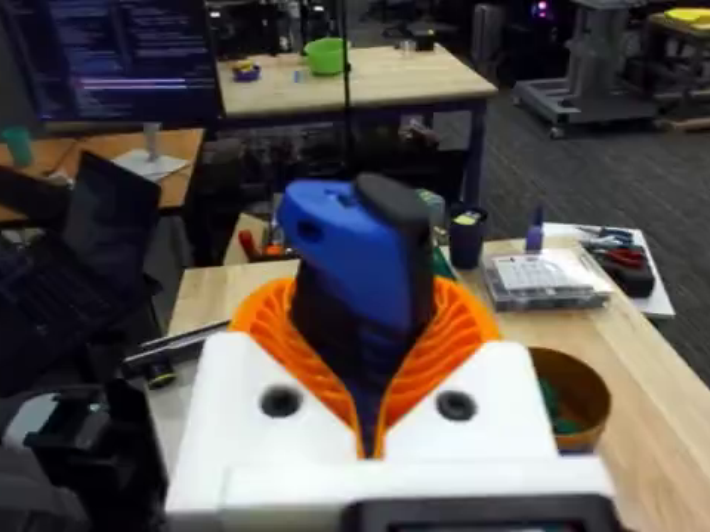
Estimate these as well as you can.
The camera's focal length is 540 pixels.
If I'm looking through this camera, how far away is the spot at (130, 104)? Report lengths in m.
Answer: approximately 1.538 metres
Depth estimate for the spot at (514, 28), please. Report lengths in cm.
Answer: approximately 500.2 centimetres
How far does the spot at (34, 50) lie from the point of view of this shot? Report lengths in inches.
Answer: approximately 58.6 inches
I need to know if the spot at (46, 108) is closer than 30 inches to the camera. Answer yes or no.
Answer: no
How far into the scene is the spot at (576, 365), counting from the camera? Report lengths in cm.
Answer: approximately 65.7 centimetres
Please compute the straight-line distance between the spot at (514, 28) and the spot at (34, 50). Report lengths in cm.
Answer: approximately 453.2 centimetres
